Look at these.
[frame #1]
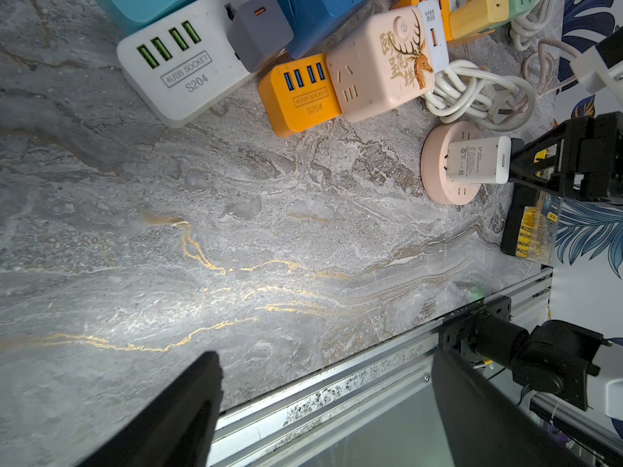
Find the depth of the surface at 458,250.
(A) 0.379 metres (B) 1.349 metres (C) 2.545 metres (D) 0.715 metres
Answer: (A)
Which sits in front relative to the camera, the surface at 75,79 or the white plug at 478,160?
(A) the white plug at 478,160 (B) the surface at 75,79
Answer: (B)
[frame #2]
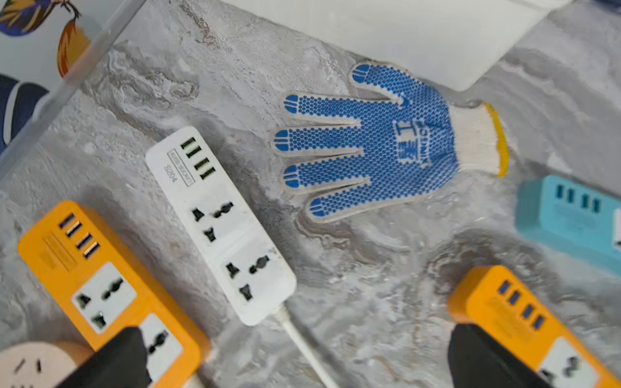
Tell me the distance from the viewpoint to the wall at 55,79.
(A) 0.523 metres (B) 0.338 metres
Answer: (B)
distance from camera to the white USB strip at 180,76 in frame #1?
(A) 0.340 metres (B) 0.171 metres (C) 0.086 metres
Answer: (B)
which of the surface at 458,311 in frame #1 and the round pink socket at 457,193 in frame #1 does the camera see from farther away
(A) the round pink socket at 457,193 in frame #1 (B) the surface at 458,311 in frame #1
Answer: (B)
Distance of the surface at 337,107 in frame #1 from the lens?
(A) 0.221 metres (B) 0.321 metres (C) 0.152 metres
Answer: (A)
